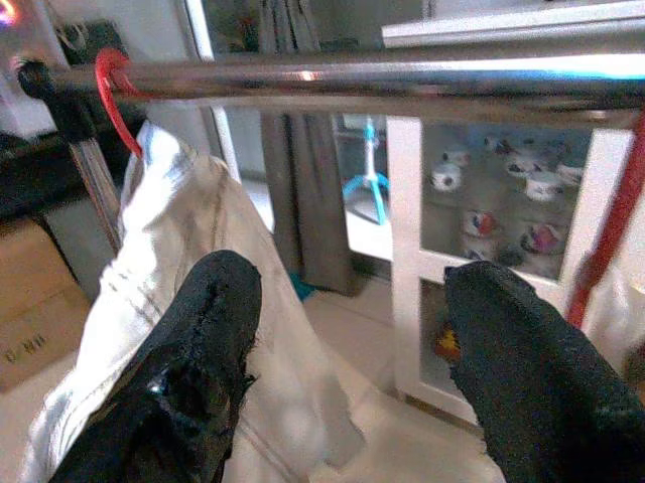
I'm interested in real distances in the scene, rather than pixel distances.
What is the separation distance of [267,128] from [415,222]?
580mm

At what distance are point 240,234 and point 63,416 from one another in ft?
0.513

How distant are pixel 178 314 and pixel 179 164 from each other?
0.651 feet

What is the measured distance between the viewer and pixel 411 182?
740 mm

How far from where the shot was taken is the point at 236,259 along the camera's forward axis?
3.68 inches

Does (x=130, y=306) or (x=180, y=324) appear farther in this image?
(x=130, y=306)

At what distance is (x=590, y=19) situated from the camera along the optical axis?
46.7 centimetres

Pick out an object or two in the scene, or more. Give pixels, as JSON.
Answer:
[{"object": "rail", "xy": [353, 83]}]

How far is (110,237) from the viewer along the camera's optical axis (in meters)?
0.380

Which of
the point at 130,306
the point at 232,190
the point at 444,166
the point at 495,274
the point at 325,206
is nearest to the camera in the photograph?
the point at 495,274

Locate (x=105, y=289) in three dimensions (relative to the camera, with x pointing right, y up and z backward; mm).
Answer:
(-118, -28, -225)

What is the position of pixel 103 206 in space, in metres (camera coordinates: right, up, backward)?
(-0.195, 0.029, -0.369)

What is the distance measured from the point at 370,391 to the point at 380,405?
0.156 ft

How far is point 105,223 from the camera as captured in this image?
375mm

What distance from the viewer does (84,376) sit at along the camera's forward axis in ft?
0.660

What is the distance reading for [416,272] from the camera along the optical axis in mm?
828

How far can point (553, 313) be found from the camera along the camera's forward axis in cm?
7.5
